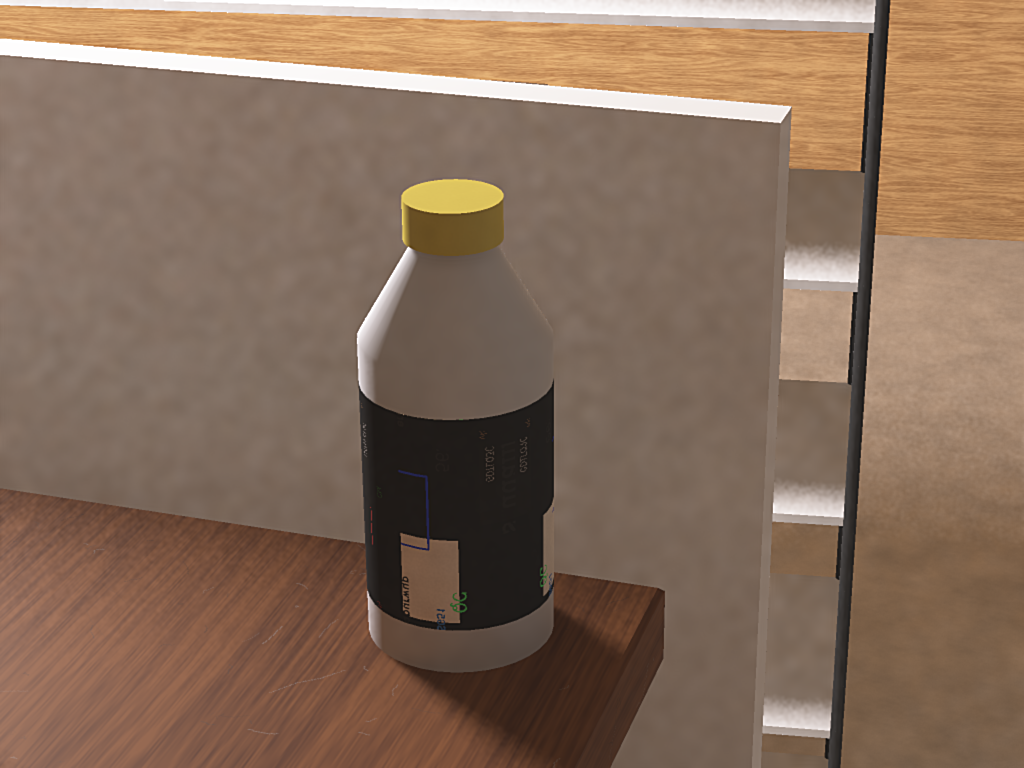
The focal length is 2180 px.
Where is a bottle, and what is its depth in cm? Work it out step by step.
Location: (457, 442)
Opposite edges: (455, 179), (455, 671)
Apparent size = 671 - 179 = 492 px
Real size ~ 15.1 cm
Depth = focal length * real size / apparent size = 2180 * 15.1 / 492 = 66.9 cm
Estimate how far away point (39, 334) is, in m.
0.899
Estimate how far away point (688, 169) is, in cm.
78.1
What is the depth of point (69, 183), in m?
0.865
